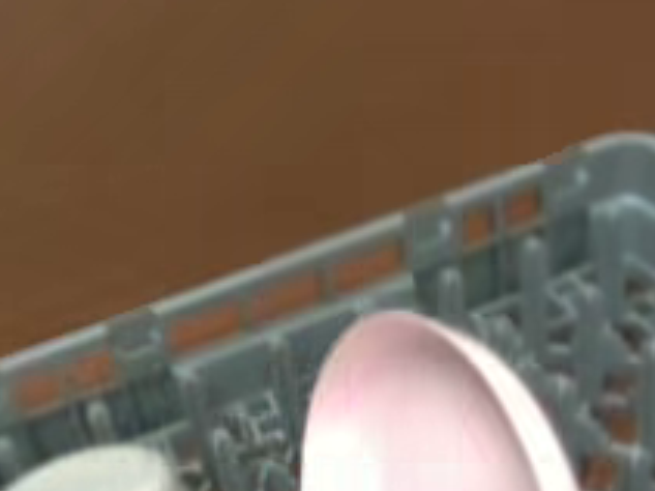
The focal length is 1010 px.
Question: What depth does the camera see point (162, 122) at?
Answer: 670 millimetres

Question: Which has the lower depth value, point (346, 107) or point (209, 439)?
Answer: point (209, 439)

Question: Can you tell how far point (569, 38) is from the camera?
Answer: 734 millimetres

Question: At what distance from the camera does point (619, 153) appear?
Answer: 640 millimetres

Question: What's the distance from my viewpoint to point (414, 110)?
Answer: 725 millimetres

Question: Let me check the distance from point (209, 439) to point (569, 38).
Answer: 372 millimetres

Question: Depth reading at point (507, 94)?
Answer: 740 millimetres

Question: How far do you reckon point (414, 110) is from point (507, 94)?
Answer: 67 millimetres

